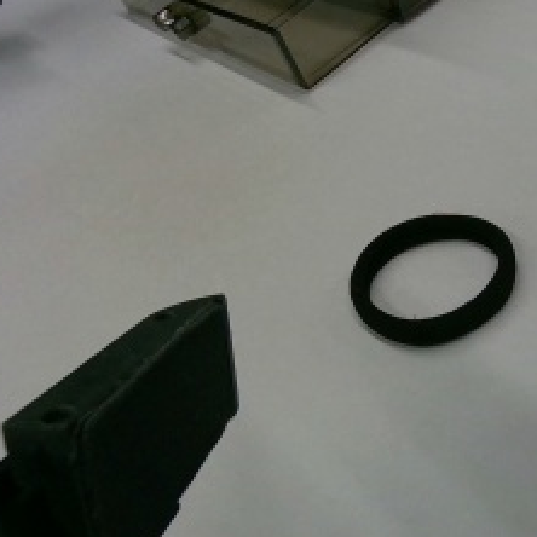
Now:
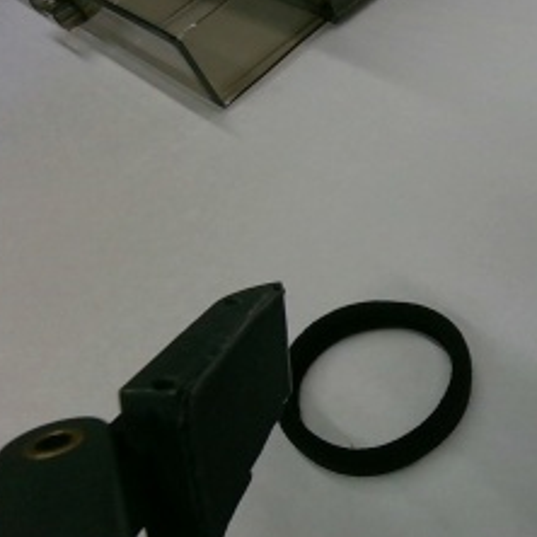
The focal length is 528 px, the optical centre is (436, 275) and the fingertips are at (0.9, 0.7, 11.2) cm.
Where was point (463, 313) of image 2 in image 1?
[509, 226]
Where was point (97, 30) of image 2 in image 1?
[205, 40]
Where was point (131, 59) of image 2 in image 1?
[232, 60]
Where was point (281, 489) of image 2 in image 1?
[352, 359]
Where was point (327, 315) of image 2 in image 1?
[395, 227]
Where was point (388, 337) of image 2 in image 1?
[445, 246]
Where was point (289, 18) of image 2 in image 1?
[361, 20]
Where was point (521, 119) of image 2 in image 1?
out of view
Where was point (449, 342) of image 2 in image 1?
[497, 246]
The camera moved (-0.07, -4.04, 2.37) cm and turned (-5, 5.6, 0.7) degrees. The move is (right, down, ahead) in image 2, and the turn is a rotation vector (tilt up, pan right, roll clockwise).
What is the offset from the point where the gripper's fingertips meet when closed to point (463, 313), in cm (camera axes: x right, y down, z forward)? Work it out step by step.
In image 1: (509, 226)
Lens distortion: small
Corrected for the turn = (509, 226) rotated by (5, -5.6, -0.7) degrees = (457, 179)
Disparity in y = 179 - 313 = -134 px
Pixels from centre = 179 - 275 = -96 px
Depth = (focal length * move down - pixels from centre * move ahead) / disparity = (528 * (-4.04) - (-96) * 2.37) / (-134) = (-2133.12 - (-227.52)) / (-134) = -1905.6 / (-134) = 14.2 cm
Right of the camera = (x - centre x) * depth / focal length = (463 - 436) * 14.2 / 528 = 0.7 cm
Down from the camera = (y - centre y) * depth / focal length = (313 - 275) * 14.2 / 528 = 1.0 cm
From the fingertips = (right, down, depth) - fingertips = (0.7, 1.0, 14.2) - (0.9, 0.7, 11.2) = (-0.2, 0.3, 3.0) cm
Between the fingers? no
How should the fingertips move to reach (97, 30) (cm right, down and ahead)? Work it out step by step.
In image 1: (205, 40)
Lens distortion: small
Corrected for the turn = (205, 40) rotated by (5, -5.6, -0.7) degrees = (124, -28)
Disparity in y = -28 - 30 = -58 px
Pixels from centre = -28 - 275 = -303 px
Depth = (focal length * move down - pixels from centre * move ahead) / disparity = (528 * (-4.04) - (-303) * 2.37) / (-58) = (-2133.12 - (-718.11)) / (-58) = -1415.01 / (-58) = 24.4 cm
Right of the camera: about -15.9 cm
Down from the camera: about -11.4 cm
From the fingertips = (right, down, depth) - fingertips = (-15.9, -11.4, 24.4) - (0.9, 0.7, 11.2) = (-16.8, -12.1, 13.2) cm
Between the fingers? no
